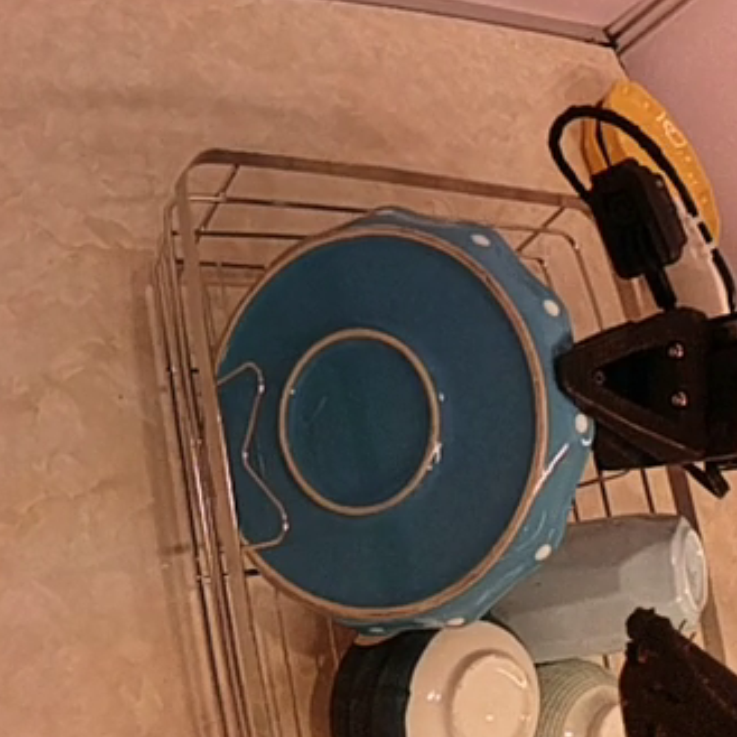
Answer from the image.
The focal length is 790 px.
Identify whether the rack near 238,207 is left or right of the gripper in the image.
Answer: The rack? left.
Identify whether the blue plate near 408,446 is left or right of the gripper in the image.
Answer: The blue plate? right.
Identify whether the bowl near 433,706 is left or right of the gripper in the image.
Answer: The bowl near 433,706? right.
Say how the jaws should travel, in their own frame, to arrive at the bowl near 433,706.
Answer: The TCP reaches the bowl near 433,706 after a tool-frame translation of 7.4 cm to the right, 23.1 cm down and 14.9 cm forward.
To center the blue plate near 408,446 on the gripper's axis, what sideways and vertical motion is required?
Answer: Move the gripper 5.6 cm to the right and 11.2 cm down.
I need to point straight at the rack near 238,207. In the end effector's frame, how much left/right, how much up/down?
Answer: To center the rack near 238,207 on the tool axis, the gripper moves 2.1 cm to the left and 8.4 cm down.
